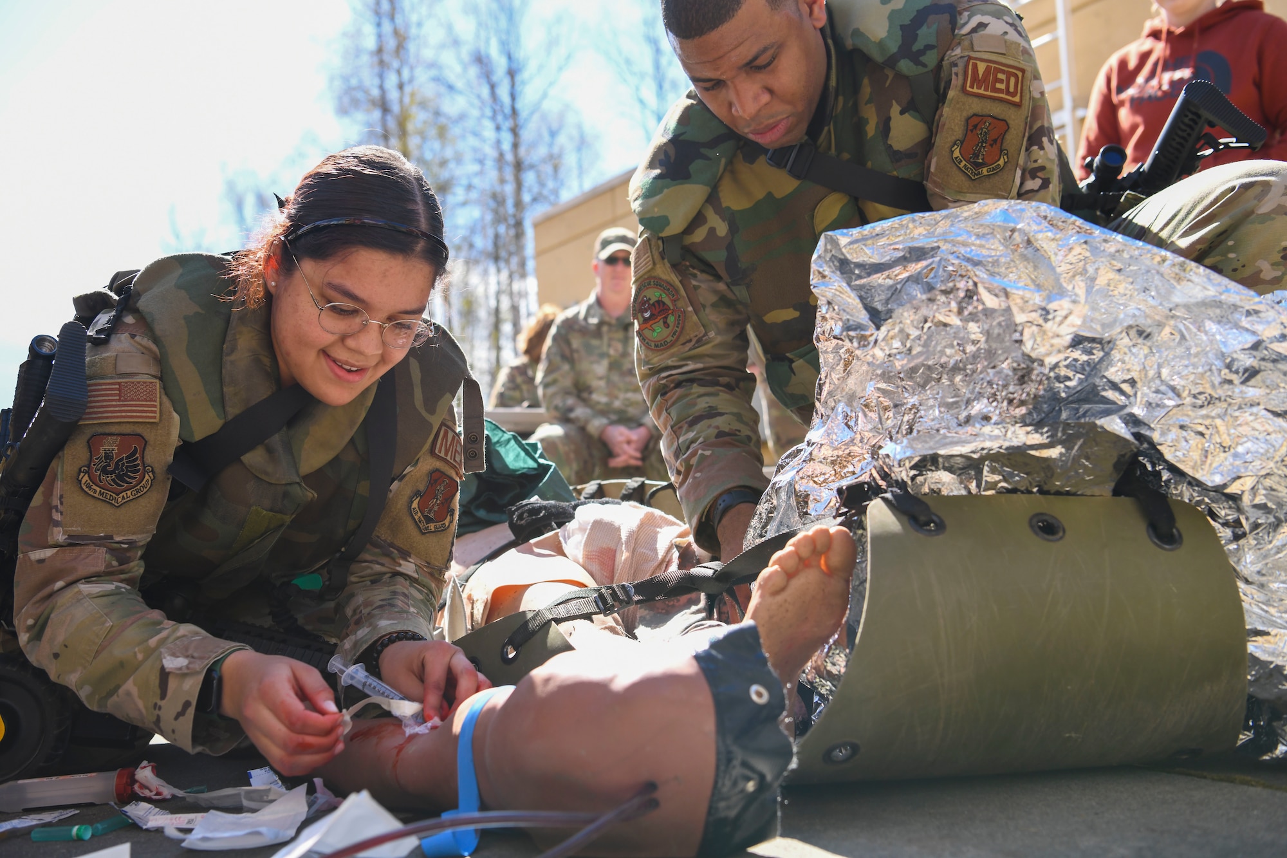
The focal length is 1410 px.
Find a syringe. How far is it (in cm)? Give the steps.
Position in the image: (382, 690)
Opposite edges: (331, 658), (434, 728)
Span in the image = √((434 - 331)² + (728 - 658)²) = 125 px
True span ≈ 11.3 cm
Depth = focal length × true span / span in the image = 1410 × 11.3 / 125 = 127.5 cm
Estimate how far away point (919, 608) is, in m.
1.090
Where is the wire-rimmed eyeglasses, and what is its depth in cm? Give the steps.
Position in the image: (360, 320)
Opposite edges: (304, 286), (423, 342)
Span in the image = √((423 - 304)² + (342 - 286)²) = 132 px
True span ≈ 12.7 cm
Depth = focal length × true span / span in the image = 1410 × 12.7 / 132 = 135.7 cm
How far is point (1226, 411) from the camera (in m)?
1.159
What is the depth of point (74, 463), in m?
1.266
